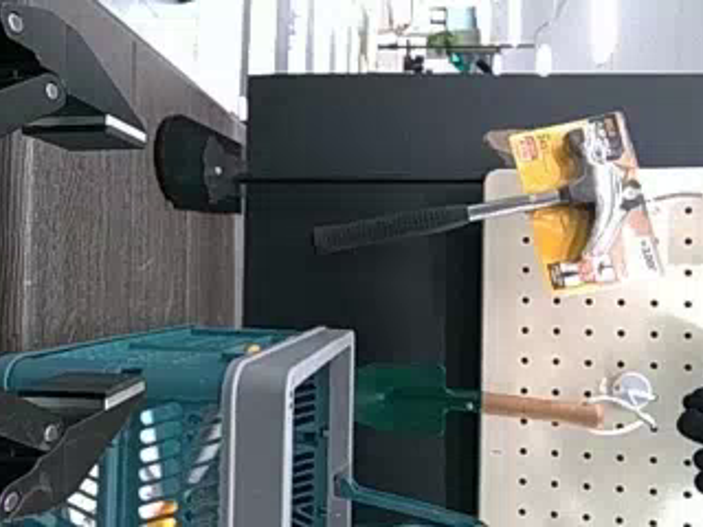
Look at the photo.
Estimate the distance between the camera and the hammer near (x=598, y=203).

36.2 centimetres

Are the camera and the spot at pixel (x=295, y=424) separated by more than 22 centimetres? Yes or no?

Yes

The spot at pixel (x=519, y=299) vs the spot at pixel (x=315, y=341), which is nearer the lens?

The spot at pixel (x=315, y=341)

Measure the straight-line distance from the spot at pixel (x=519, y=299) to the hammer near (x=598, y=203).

12.8 centimetres

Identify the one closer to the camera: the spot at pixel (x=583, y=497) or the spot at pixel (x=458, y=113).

The spot at pixel (x=583, y=497)

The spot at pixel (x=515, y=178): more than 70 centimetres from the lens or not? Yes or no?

No

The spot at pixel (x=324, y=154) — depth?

53.8 centimetres

